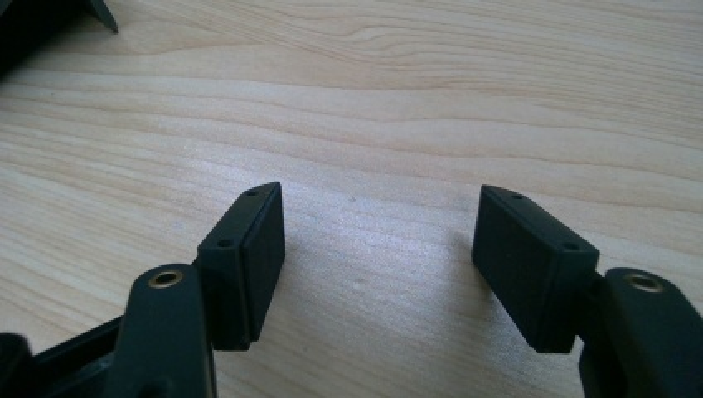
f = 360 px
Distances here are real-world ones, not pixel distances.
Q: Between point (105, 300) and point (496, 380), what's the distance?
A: Estimated: 10.6 cm.
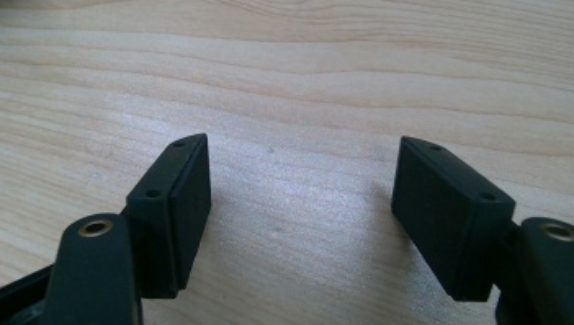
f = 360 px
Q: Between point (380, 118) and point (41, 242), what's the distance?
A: Estimated: 11.1 cm.
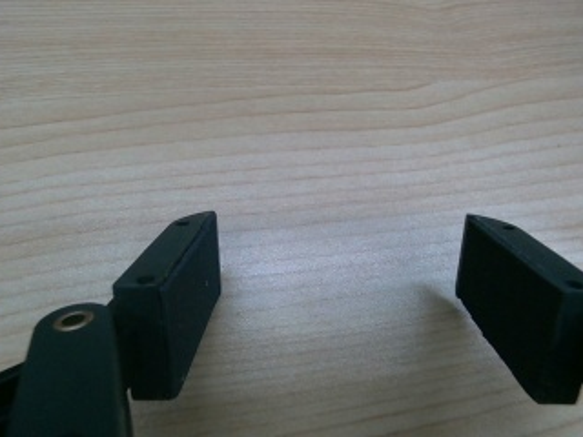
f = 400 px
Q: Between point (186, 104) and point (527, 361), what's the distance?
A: Estimated: 12.7 cm.
